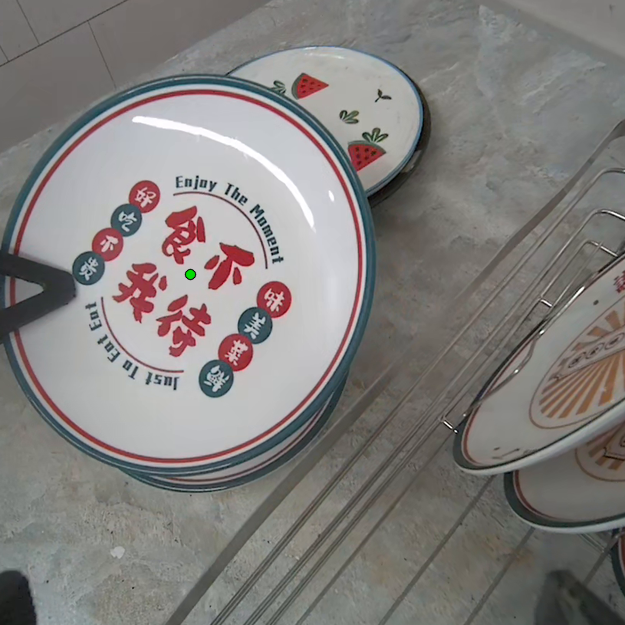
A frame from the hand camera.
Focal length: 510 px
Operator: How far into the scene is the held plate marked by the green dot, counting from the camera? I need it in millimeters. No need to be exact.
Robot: 284 mm
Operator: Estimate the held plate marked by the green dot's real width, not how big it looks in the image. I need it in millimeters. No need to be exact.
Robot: 201 mm
